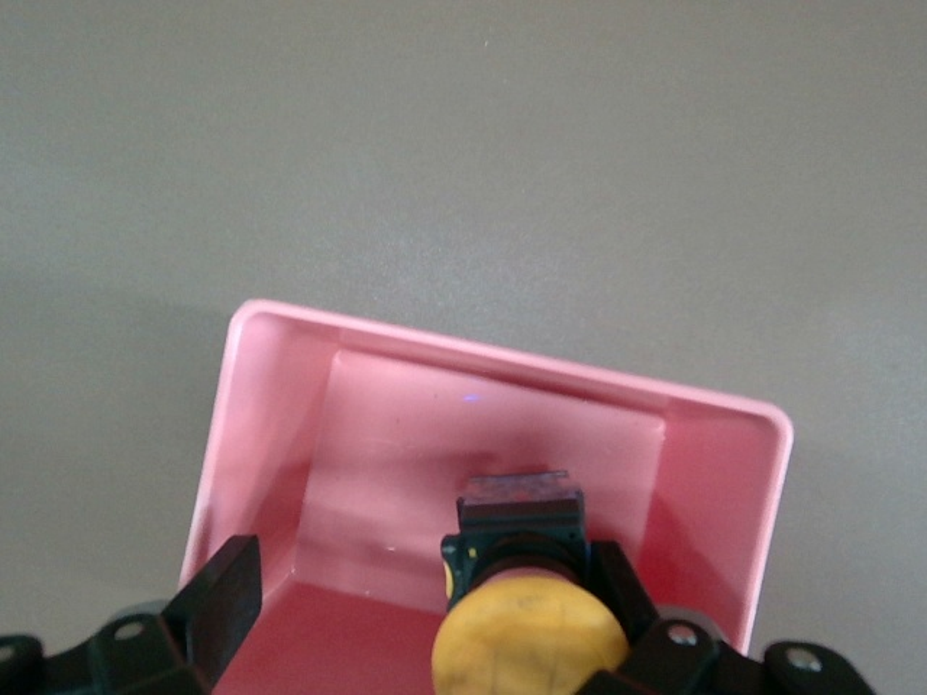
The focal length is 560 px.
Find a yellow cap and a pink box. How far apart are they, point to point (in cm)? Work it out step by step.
Yellow cap: at (523, 636), depth ~ 11.1 cm
Pink box: at (355, 426), depth ~ 21.0 cm
Offset across the image ~ 6.0 cm
Depth offset = 21.0 - 11.1 = 9.9 cm
Total distance = sqrt(offset across the image**2 + depth offset**2) = sqrt(6.0**2 + 9.9**2) = 11.6 cm
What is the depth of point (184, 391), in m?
0.214
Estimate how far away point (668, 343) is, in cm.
20.7
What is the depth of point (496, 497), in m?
0.152
